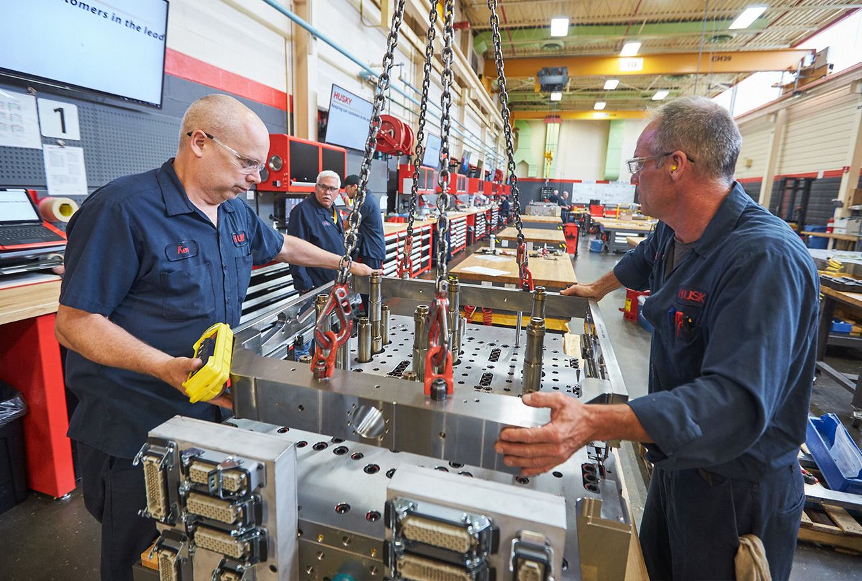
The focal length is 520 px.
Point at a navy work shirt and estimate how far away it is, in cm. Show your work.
Pixel: (153, 294)
Edges: (104, 449), (171, 162)
Size in the image = sqrt((171 - 104)**2 + (449 - 162)**2) = 295 px
Physical size ~ 70.9 cm
Distance = focal length * physical size / size in the image = 520 * 70.9 / 295 = 125.0 cm
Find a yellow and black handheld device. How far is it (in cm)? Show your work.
Pixel: (212, 363)
Edges: (199, 400), (224, 323)
Size in the image = sqrt((224 - 199)**2 + (400 - 323)**2) = 81 px
Physical size ~ 15.5 cm
Distance = focal length * physical size / size in the image = 520 * 15.5 / 81 = 99.5 cm
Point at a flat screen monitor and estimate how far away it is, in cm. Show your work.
Pixel: (348, 119)
Edges: (343, 89), (351, 148)
Size in the image = sqrt((351 - 343)**2 + (148 - 89)**2) = 60 px
Physical size ~ 54.0 cm
Distance = focal length * physical size / size in the image = 520 * 54.0 / 60 = 468.0 cm
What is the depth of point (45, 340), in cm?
180.4
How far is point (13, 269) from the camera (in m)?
1.769
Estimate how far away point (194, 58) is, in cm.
301.5
